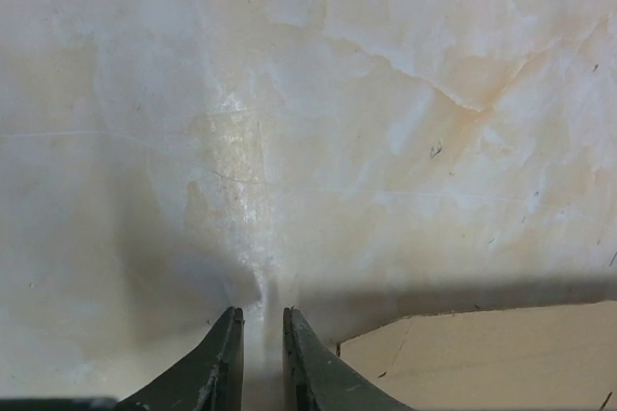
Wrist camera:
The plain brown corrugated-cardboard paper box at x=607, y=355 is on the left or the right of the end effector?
right
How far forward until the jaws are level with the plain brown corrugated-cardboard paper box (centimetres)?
4.9
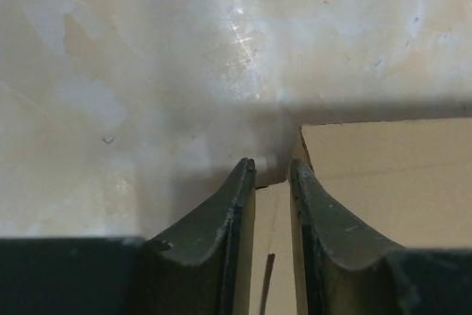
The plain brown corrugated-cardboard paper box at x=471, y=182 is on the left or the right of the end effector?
right
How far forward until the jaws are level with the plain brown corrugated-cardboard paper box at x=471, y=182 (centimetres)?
5.0
